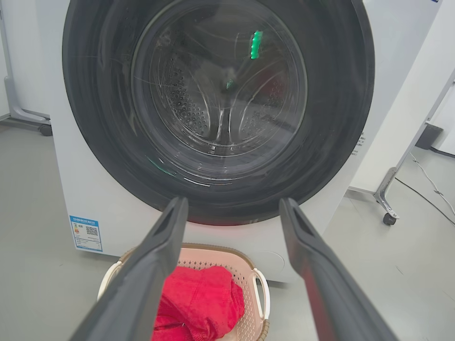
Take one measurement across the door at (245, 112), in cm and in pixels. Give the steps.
Real span ≈ 47.4 cm
Edge pixels: (73, 112), (368, 112)
Span in the image = 368 − 73 = 295 px
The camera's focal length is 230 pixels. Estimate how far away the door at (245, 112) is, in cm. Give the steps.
Depth = focal length × real span ÷ span in the image = 230 × 47.4 ÷ 295 = 37.0 cm
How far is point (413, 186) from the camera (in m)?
1.668
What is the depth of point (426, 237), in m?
1.142
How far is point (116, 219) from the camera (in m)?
0.507
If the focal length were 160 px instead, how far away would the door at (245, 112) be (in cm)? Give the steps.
Depth = focal length × real span ÷ span in the image = 160 × 47.4 ÷ 295 = 25.7 cm
